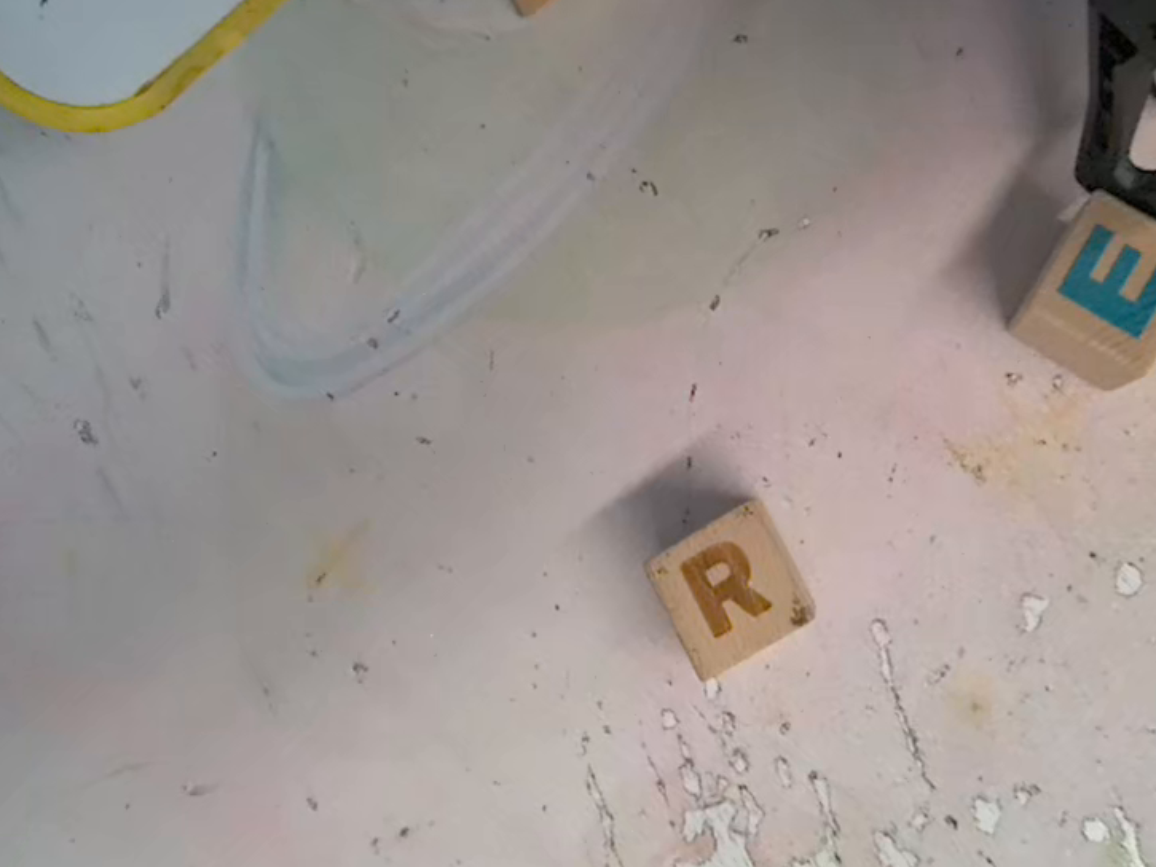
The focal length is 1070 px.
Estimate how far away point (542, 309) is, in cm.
28.3
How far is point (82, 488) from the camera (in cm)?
30.7
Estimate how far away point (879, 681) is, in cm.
26.8
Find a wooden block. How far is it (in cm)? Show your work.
Position in the image: (732, 592)
Edge pixels: (700, 530), (763, 650)
Size in pixels = sqrt((763 - 700)^2 + (650 - 530)^2) = 136 px
Physical size: about 2.9 cm
Depth = focal length * physical size / size in pixels = 1070 * 2.9 / 136 = 22.8 cm
